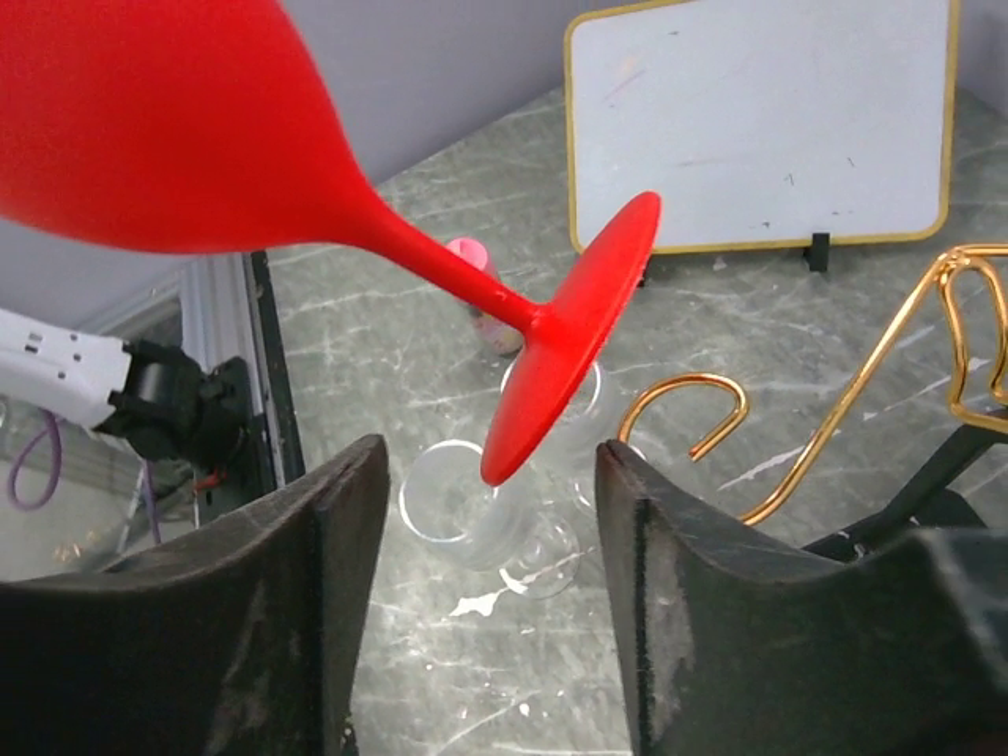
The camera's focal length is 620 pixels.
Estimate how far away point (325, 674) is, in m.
0.073
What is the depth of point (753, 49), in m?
0.500
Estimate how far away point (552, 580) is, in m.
0.476
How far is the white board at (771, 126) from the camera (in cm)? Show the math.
Real size ≈ 30.0 cm
Opposite edges: (567, 126), (950, 126)
Size in pixels = 950 − 567 = 383 px
Distance from the camera = focal length × real size / size in pixels = 620 × 30.0 / 383 = 48.6 cm
